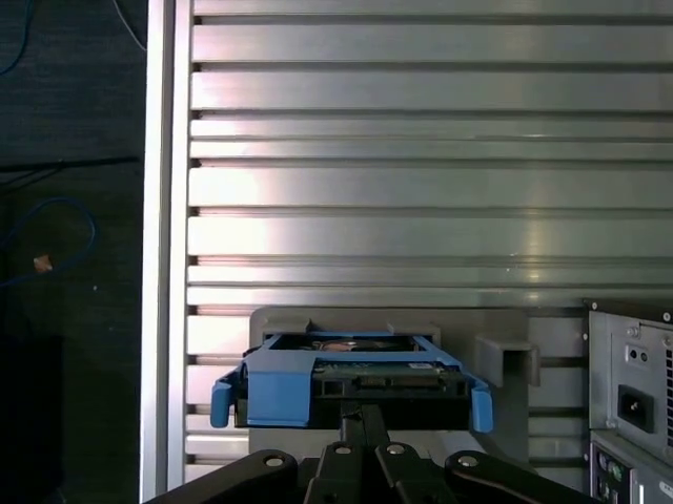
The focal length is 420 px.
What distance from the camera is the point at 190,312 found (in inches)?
13.21

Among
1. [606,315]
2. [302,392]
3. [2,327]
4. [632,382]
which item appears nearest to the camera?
[302,392]

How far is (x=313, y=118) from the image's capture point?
1.111 ft

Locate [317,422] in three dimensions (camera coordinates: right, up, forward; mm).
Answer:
(-8, -70, 175)

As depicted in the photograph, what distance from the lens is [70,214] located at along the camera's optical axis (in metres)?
1.16

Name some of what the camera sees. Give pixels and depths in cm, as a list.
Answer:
- disk (352, 379): 17.8 cm

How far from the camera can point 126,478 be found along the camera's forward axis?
1.13 meters

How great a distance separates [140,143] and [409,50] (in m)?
1.04

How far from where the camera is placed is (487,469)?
10.1 cm

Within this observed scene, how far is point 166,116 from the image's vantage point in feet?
1.11

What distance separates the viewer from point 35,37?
3.882ft

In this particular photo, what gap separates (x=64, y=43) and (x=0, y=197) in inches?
18.83

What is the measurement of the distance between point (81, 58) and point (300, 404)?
1.39m

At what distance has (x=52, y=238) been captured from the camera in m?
1.16

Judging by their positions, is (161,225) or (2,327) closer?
(161,225)

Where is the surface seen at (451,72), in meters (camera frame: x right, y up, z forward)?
(0.093, 0.150, 0.336)

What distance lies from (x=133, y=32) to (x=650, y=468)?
1.44m

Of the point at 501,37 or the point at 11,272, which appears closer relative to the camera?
the point at 501,37
